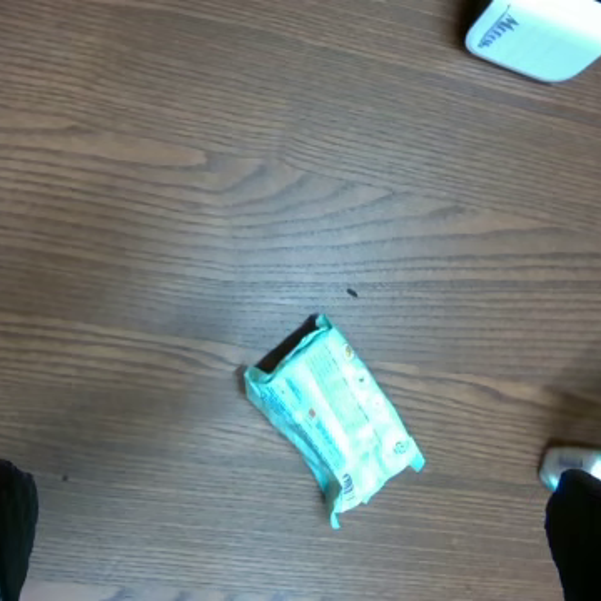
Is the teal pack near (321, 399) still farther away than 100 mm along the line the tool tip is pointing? Yes
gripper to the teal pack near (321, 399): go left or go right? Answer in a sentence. The lateral correction needed for the teal pack near (321, 399) is to the right.
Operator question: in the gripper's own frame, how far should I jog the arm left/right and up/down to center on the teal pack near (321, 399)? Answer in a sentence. To line the gripper up with the teal pack near (321, 399) in its own frame, it should move 20 mm right and 131 mm down.
